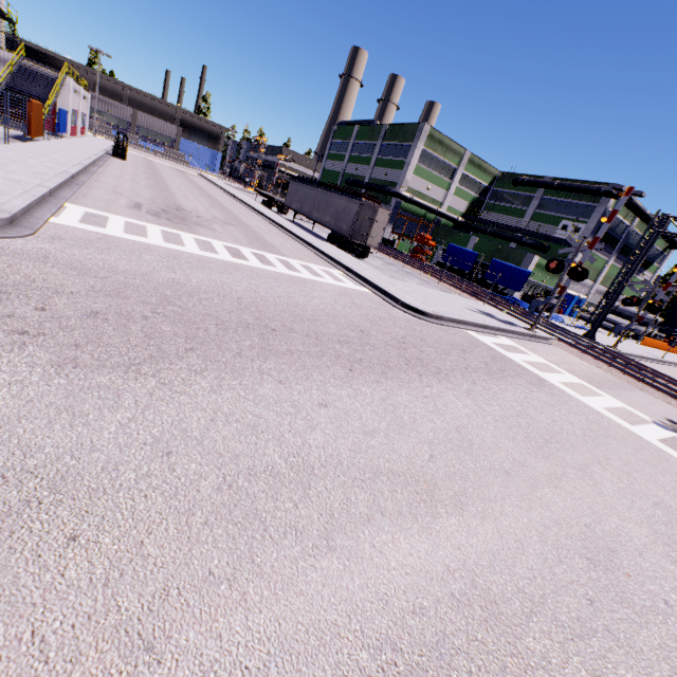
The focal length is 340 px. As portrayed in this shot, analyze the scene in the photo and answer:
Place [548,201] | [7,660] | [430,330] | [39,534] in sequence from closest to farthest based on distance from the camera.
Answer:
[7,660] → [39,534] → [430,330] → [548,201]

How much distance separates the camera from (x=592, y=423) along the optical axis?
8.50 meters

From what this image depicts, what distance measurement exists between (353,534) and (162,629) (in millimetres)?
1654

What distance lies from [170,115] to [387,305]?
88146 mm

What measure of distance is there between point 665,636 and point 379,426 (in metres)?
3.53

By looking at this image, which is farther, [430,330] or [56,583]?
[430,330]

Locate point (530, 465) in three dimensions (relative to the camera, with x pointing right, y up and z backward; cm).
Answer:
(312, -207, -551)

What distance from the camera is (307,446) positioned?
4098mm

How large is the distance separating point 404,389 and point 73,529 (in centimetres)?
520

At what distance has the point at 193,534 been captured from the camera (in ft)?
8.84

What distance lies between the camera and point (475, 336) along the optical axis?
1321 cm

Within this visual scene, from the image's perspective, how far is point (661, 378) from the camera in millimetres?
18438

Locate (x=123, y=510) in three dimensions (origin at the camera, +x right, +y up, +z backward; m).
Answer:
(-1.71, -1.36, -2.68)

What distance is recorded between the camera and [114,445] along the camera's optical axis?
3195 millimetres

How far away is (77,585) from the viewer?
85.1 inches

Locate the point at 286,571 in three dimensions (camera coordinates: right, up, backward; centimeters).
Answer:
(-41, -185, -268)

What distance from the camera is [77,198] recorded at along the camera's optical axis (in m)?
11.8

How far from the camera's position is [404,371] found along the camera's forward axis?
738cm

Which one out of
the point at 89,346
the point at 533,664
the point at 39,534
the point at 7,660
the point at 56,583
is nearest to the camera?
the point at 7,660

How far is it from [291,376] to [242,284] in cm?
461

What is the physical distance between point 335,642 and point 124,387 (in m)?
3.33

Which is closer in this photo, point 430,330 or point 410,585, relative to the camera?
point 410,585

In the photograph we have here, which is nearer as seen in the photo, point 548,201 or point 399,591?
point 399,591
